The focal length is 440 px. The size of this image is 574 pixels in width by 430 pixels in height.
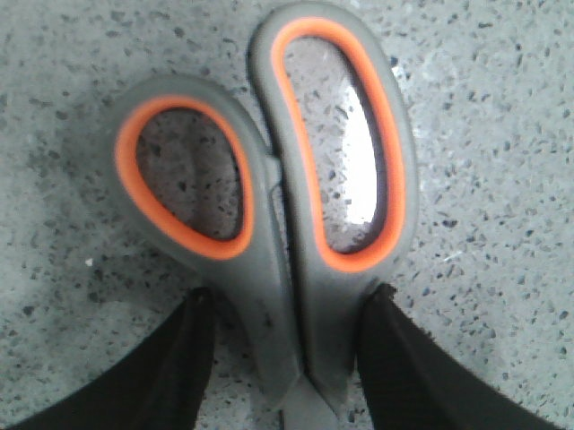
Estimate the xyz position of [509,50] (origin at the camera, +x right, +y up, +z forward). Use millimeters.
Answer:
(59, 39, 118)

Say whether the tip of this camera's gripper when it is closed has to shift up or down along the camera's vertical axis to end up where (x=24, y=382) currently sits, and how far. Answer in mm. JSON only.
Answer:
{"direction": "down", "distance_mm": 18}

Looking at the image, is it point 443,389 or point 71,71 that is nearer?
point 443,389

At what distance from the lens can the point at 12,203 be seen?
0.117 metres

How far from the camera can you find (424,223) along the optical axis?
12.3 centimetres

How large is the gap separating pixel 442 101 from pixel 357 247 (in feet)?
0.149

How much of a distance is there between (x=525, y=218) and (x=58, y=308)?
131mm

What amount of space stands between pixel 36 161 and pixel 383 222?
0.304 feet

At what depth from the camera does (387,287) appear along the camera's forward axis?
0.119 m

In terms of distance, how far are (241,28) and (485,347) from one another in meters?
0.112

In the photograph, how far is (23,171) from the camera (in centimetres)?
11.6

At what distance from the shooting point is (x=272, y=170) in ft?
0.352

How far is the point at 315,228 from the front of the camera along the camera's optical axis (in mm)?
110

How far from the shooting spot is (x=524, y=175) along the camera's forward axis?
12.3cm

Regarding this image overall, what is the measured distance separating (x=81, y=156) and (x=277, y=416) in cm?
9.1

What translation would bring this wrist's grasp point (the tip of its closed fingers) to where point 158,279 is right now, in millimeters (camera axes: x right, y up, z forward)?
(-35, 11, 5)

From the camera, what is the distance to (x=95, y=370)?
0.408 feet

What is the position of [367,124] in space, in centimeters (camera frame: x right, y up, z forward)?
(2.1, 1.9, 11.7)

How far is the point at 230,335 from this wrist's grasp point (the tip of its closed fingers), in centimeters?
1.8

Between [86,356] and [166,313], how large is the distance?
25 mm

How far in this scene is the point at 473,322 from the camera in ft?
0.422

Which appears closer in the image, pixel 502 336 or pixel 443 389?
pixel 443 389

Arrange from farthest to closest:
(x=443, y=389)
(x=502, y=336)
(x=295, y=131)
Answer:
(x=502, y=336) → (x=295, y=131) → (x=443, y=389)

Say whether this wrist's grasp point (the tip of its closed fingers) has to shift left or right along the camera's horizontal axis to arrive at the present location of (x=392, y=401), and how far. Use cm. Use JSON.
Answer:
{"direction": "right", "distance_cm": 2.1}

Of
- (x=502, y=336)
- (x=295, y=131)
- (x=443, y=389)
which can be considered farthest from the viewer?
(x=502, y=336)

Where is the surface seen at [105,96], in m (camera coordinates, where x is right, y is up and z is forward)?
(-0.047, 0.026, 0.114)
